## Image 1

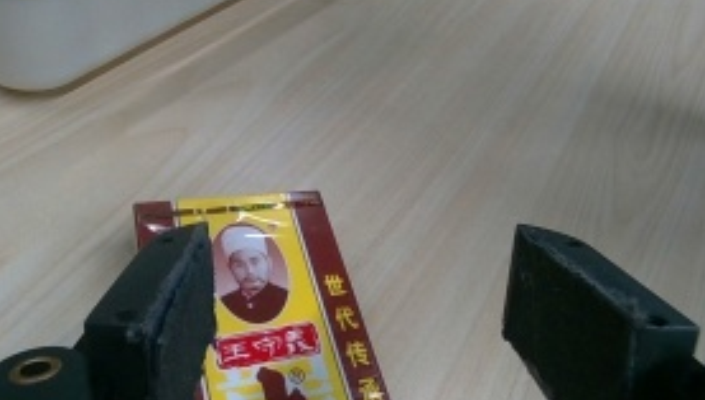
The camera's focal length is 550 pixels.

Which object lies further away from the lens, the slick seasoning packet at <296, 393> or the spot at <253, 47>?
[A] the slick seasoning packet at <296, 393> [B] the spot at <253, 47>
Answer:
B
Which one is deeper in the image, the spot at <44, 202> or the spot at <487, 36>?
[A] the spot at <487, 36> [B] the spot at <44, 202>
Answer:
A
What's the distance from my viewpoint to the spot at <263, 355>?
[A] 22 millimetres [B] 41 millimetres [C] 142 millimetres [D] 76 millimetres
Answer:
C
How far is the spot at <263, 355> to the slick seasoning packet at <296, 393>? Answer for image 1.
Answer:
13 millimetres.
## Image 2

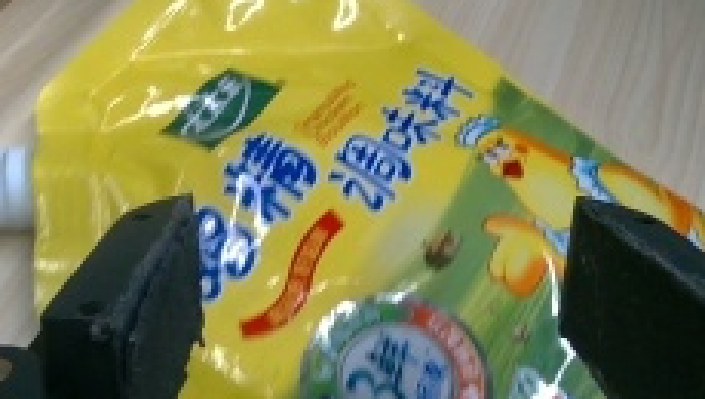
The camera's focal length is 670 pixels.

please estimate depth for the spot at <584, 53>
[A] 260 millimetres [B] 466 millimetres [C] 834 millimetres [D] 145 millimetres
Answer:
A
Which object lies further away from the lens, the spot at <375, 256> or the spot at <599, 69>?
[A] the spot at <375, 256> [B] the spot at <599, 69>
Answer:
B
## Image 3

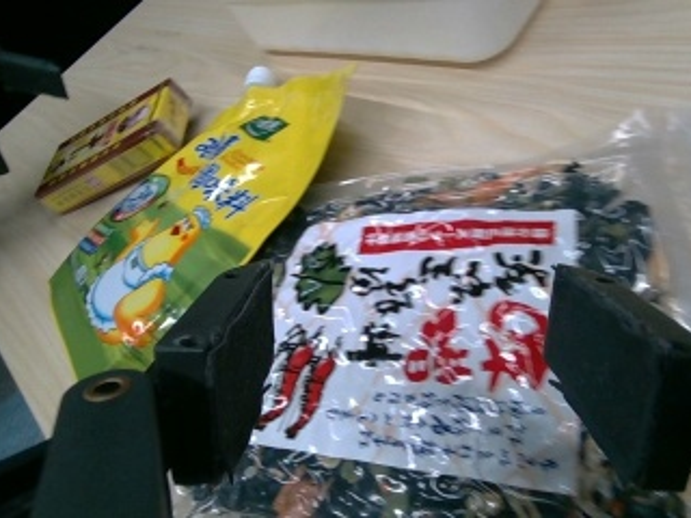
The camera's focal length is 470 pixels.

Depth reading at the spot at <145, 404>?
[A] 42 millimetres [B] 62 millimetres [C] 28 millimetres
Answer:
B
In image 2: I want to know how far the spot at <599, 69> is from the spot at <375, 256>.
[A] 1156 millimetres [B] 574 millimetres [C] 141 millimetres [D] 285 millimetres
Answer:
C
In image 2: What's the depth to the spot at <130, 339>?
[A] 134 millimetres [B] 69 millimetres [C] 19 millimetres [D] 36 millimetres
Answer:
B
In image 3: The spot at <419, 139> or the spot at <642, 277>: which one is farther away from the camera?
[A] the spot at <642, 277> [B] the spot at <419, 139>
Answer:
B
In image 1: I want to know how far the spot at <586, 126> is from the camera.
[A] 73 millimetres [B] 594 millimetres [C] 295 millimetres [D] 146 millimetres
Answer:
C
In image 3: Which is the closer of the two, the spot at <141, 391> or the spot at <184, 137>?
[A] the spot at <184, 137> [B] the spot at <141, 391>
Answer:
B
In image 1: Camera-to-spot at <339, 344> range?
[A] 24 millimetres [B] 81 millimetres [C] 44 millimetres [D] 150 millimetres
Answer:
D
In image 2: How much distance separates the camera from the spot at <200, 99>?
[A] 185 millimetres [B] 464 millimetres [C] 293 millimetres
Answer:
A
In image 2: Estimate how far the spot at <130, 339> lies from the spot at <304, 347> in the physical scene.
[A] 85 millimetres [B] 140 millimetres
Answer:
A
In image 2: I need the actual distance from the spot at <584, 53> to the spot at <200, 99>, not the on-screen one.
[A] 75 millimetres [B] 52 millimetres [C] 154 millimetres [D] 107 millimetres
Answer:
C
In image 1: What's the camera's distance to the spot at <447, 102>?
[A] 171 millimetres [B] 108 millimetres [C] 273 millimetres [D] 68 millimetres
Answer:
C
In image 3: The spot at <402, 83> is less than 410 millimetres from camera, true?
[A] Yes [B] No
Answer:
A
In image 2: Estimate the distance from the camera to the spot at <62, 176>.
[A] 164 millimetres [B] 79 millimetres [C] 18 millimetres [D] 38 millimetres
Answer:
A
